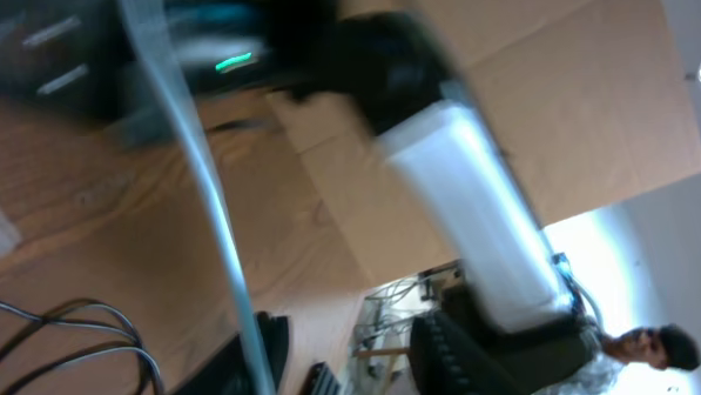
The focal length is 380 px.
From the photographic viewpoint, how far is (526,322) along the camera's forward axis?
27.6 cm

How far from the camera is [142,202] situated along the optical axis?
0.502 meters

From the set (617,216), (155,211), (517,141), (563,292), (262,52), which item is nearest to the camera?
(262,52)

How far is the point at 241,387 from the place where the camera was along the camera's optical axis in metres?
0.064

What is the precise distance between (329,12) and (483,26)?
0.635 meters

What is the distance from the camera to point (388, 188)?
3.025 ft

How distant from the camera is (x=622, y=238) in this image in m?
2.751

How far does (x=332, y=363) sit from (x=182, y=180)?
446mm

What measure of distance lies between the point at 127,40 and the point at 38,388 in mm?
344

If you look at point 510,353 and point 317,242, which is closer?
point 510,353

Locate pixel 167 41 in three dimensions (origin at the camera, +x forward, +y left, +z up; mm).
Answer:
(180, 87, 74)

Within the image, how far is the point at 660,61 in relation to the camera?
0.706m

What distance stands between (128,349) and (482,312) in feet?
1.231

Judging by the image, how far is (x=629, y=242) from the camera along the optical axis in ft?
9.022

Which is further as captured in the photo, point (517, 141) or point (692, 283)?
point (692, 283)

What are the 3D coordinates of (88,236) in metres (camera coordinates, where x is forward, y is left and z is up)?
(0.424, 0.294, -0.044)

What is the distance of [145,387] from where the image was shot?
1.368 feet

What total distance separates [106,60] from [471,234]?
0.750ft

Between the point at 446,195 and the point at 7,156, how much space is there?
435 mm

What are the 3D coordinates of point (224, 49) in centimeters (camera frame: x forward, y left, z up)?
(20.1, 6.6, 7.8)

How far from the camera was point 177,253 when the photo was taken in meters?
0.522

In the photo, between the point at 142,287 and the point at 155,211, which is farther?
the point at 155,211

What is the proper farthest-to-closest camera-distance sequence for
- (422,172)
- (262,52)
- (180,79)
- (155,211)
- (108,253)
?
1. (155,211)
2. (108,253)
3. (422,172)
4. (262,52)
5. (180,79)
